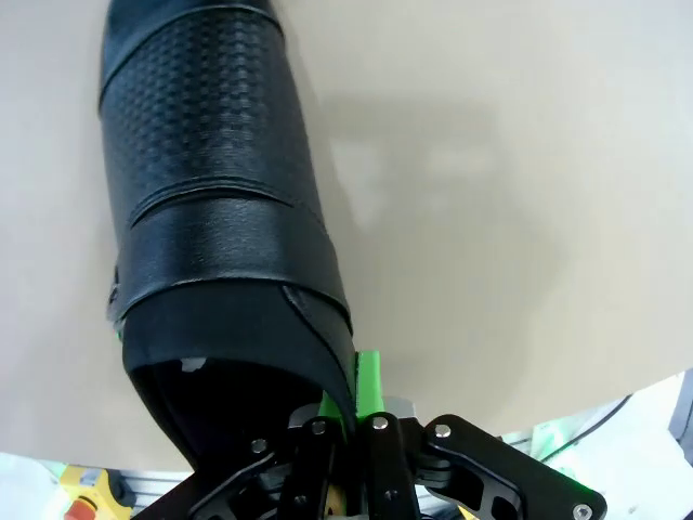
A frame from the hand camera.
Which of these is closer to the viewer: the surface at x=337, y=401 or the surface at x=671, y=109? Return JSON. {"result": "surface at x=337, y=401"}
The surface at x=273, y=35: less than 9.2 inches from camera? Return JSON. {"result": true}
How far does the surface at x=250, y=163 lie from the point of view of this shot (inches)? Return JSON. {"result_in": 4.3}
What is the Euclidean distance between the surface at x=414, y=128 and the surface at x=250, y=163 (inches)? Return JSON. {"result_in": 3.4}
